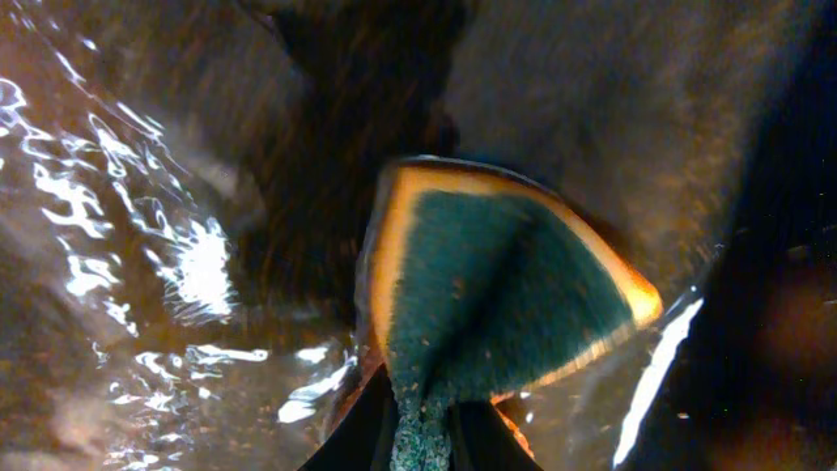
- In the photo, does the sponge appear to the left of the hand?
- Nope.
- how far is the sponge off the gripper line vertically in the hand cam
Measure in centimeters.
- Up 2.6 centimetres.
